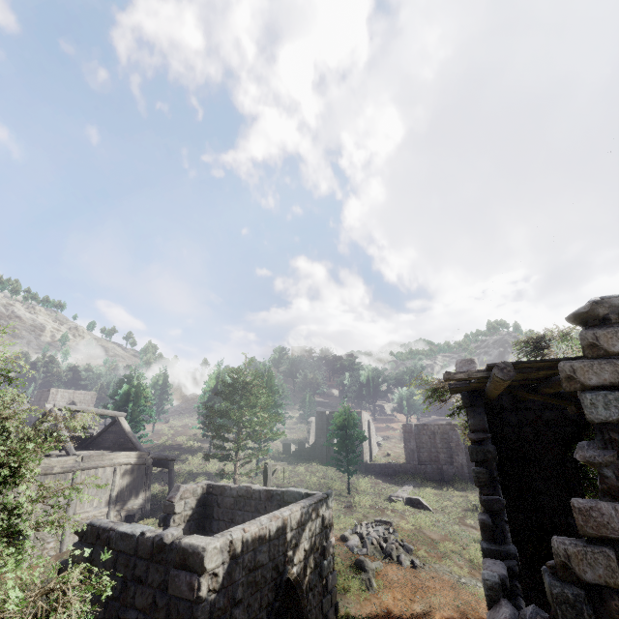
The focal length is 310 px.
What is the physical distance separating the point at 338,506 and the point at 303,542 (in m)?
17.8

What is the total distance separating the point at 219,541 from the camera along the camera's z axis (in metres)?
6.21

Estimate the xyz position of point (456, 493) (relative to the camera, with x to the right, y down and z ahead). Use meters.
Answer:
(13.99, 17.48, 29.36)

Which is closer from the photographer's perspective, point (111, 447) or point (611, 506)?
point (611, 506)

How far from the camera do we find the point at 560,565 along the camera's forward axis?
11.7 ft

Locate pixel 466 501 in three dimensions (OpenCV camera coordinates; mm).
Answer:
(14084, 17204, 27734)

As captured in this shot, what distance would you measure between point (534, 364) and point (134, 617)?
28.9ft

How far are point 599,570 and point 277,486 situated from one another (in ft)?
86.5

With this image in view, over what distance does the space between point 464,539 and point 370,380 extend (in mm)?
57956

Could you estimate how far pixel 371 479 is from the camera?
32375 mm

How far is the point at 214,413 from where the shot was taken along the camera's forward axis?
2345 centimetres

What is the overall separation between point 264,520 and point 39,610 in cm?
586

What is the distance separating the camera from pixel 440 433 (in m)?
35.2

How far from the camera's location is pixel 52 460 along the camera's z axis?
1744cm

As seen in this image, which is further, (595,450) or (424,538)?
(424,538)

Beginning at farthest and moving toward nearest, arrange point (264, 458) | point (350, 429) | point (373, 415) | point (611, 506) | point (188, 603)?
point (373, 415), point (264, 458), point (350, 429), point (188, 603), point (611, 506)

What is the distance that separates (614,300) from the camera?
13.6ft

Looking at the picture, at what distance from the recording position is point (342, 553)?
1638cm

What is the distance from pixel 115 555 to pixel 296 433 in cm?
5626

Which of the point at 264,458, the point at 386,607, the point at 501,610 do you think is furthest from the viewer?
the point at 264,458

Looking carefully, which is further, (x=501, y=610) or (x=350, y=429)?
(x=350, y=429)

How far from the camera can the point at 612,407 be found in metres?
3.78

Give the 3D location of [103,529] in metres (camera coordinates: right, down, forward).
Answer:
(-4.81, 5.15, 7.25)
